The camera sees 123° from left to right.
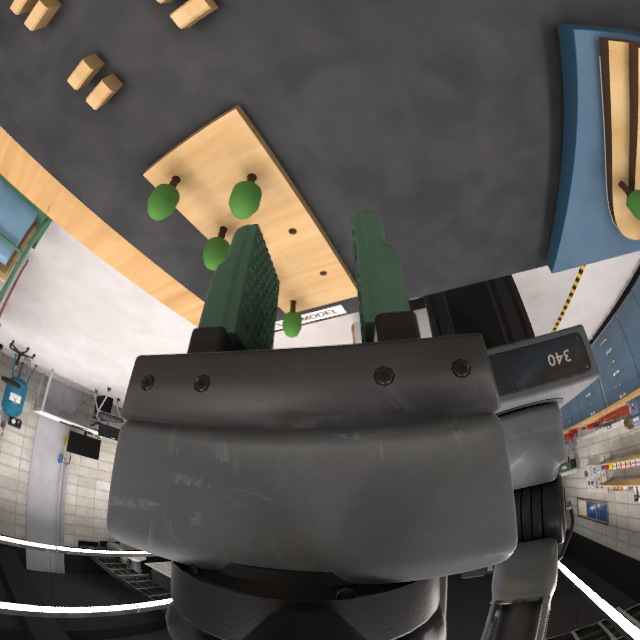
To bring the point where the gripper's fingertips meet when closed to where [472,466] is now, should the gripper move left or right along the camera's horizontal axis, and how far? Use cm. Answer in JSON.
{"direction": "right", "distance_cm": 3.3}

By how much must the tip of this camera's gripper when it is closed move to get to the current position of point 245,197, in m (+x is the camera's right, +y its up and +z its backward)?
(-0.041, 0.044, -0.038)

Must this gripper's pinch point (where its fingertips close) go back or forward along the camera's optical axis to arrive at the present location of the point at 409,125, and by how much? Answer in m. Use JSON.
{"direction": "forward", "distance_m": 0.035}

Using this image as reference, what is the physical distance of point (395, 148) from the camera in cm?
17.9

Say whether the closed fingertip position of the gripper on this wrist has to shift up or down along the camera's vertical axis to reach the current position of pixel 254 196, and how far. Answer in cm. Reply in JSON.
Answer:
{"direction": "up", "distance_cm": 4.5}

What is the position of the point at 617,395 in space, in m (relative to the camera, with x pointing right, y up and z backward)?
(2.887, -0.733, -1.806)

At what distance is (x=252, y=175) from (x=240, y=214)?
0.135 ft

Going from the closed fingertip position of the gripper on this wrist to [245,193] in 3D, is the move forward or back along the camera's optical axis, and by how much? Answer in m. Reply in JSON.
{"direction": "forward", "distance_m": 0.039}

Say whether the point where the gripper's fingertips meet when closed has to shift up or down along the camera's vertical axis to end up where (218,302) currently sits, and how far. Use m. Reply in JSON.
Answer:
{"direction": "down", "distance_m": 0.025}

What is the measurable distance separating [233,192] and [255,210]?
1.8 centimetres

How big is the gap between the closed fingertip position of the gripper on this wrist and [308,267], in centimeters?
15.0

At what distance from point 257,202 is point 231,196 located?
1.7 cm

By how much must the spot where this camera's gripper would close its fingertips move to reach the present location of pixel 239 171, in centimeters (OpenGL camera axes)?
(-5.3, 7.4, -5.8)

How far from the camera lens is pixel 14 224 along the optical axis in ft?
2.667

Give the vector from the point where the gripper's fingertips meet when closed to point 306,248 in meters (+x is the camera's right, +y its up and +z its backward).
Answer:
(-0.008, 0.032, -0.127)

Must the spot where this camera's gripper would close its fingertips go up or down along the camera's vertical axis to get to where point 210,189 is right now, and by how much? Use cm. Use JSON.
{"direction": "up", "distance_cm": 6.7}

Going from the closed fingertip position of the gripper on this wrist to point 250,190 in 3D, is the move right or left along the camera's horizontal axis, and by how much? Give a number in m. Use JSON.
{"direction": "left", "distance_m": 0.039}

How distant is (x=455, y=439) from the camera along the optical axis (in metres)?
0.052

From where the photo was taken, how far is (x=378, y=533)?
1.74 inches

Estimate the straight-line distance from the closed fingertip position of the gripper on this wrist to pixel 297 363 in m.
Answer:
0.072
